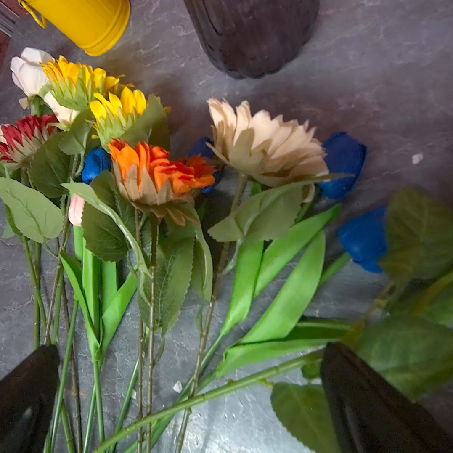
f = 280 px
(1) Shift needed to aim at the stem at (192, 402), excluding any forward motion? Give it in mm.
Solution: Right: 4mm, down: 114mm
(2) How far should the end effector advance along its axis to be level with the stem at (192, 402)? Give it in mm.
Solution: 54mm
